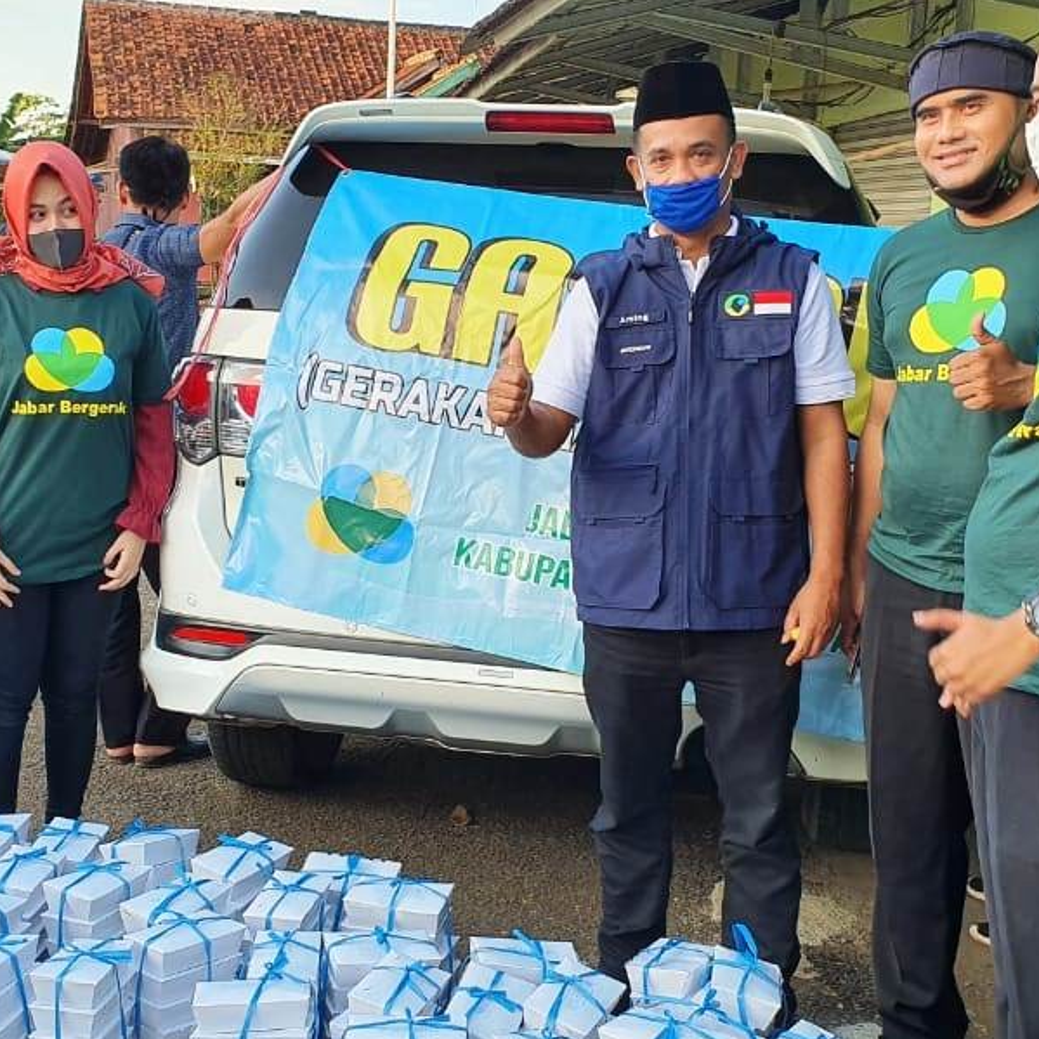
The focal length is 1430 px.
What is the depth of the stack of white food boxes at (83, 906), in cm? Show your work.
Edges: (44, 892), (134, 892)
Physical span ≈ 20.2 cm
Span in pixels = 134 - 44 = 90 px
Distance = focal length * physical span / span in pixels = 1430 * 20.2 / 90 = 321.0 cm
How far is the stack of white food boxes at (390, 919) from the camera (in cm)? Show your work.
Edges: (341, 901), (454, 923)
Physical span ≈ 26.6 cm
Span in pixels = sqrt((454 - 341)^2 + (923 - 901)^2) = 115 px
Distance = focal length * physical span / span in pixels = 1430 * 26.6 / 115 = 330.8 cm
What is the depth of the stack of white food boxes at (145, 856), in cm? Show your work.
Edges: (101, 846), (196, 852)
Physical span ≈ 23.6 cm
Span in pixels = sqrt((196 - 101)^2 + (852 - 846)^2) = 95 px
Distance = focal length * physical span / span in pixels = 1430 * 23.6 / 95 = 355.2 cm
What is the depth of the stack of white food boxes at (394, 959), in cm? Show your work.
Edges: (325, 974), (451, 974)
Physical span ≈ 26.7 cm
Span in pixels = 451 - 325 = 126 px
Distance = focal length * physical span / span in pixels = 1430 * 26.7 / 126 = 303.0 cm
